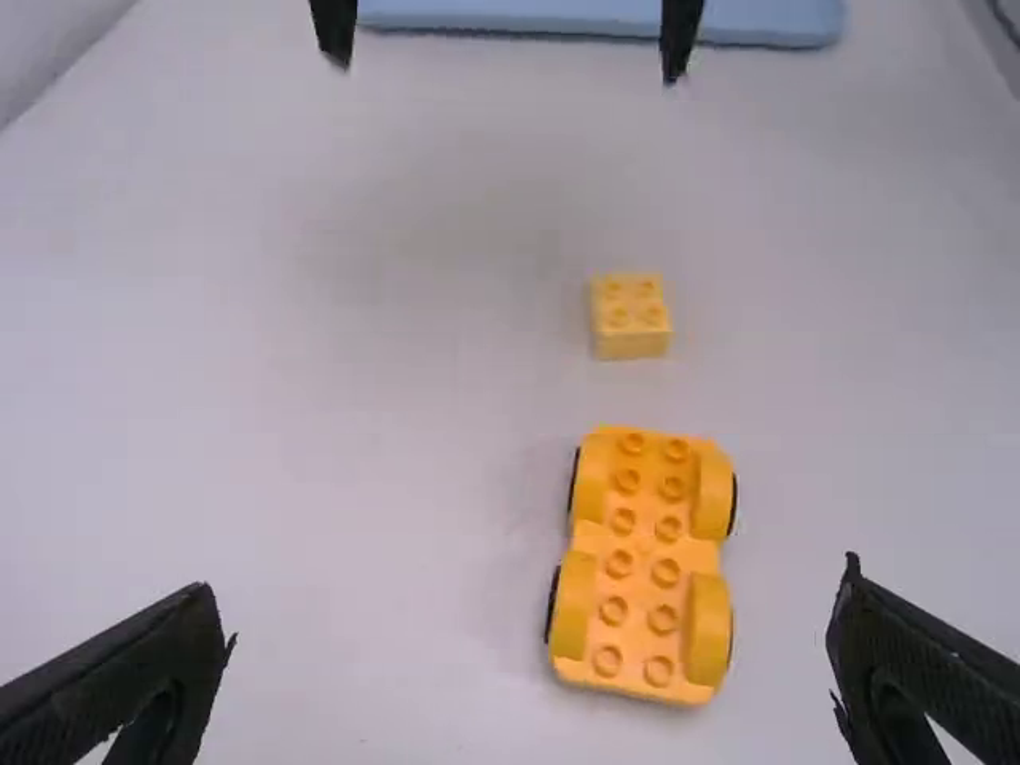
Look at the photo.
Would the yellow block at (643, 617) go between two walls 2 centimetres apart?
no
Looking at the yellow rectangular plastic brick at (631, 327), how wide is it in centimeters? A rough figure will do. Spell it out.
four centimetres
how long is the thing, the yellow block at (643, 617)
(Unit: centimeters) A rough figure will do. Spell it out.
nine centimetres
